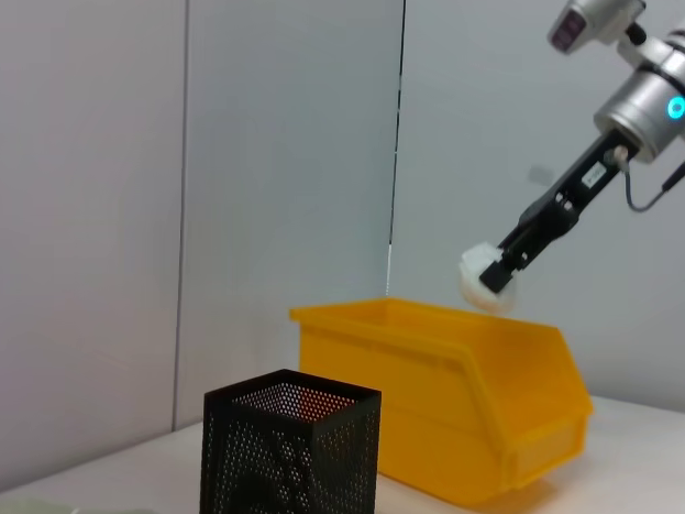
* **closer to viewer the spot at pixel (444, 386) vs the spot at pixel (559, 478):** The spot at pixel (444, 386).
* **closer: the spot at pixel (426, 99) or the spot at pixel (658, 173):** The spot at pixel (658, 173).
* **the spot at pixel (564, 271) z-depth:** 33.0 inches.
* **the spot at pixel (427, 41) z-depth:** 35.4 inches.
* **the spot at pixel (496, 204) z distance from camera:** 34.4 inches.
